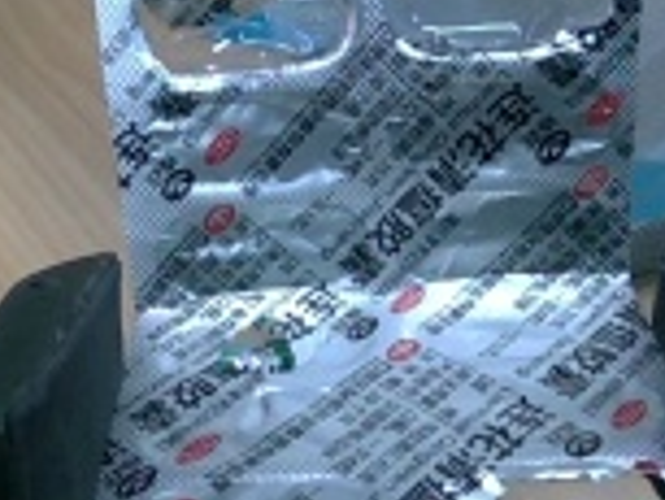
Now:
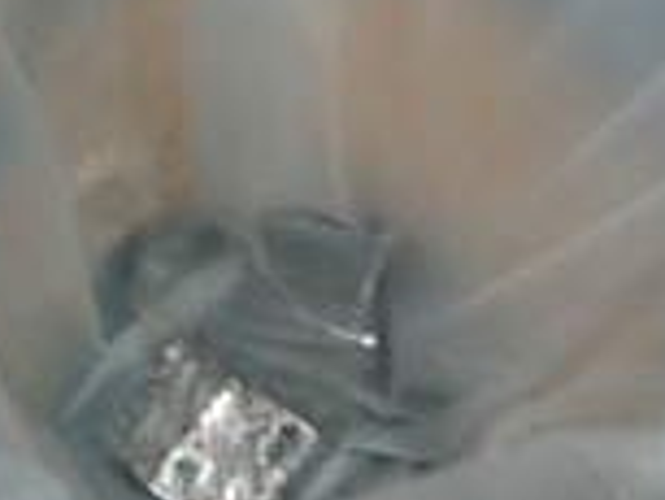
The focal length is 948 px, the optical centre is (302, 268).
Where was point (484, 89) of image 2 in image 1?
out of view
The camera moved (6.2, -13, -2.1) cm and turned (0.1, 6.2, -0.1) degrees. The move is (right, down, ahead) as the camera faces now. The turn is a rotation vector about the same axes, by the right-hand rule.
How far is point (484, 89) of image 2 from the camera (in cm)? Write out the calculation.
In image 1: out of view, so can't triangulate
Estimated depth ≈ 30.1 cm
